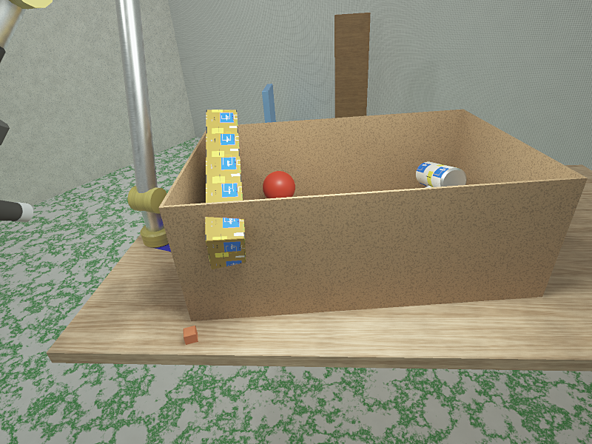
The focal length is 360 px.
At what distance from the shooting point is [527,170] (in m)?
0.628

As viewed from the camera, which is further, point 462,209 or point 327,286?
point 327,286

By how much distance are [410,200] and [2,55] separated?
53.6 cm

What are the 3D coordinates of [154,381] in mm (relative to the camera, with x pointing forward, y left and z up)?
(1555, 606, -682)

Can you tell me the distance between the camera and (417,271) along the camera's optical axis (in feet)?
1.907

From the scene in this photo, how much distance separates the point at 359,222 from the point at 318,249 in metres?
0.075

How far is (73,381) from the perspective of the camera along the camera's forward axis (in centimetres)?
157.9

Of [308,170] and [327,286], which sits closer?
[327,286]

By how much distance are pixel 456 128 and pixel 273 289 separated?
606mm

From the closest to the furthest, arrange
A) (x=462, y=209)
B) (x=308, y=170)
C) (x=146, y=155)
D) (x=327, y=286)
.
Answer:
(x=462, y=209)
(x=327, y=286)
(x=146, y=155)
(x=308, y=170)

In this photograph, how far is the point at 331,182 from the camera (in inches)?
36.62

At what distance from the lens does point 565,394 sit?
139.7 cm

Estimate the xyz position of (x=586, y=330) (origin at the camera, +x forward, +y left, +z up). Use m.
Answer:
(0.556, -0.444, -0.166)

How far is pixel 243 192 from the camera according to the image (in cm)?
93.5

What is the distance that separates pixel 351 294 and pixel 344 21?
2.489m

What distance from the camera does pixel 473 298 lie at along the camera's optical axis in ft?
2.021

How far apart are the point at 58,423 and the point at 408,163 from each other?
1604 millimetres

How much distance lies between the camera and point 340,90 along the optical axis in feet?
9.156

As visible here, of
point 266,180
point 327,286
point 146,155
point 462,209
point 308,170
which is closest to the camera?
point 462,209

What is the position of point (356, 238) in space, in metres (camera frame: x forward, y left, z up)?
(0.545, -0.090, -0.025)

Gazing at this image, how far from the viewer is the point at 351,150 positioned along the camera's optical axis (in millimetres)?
889

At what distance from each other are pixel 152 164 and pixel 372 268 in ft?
1.648
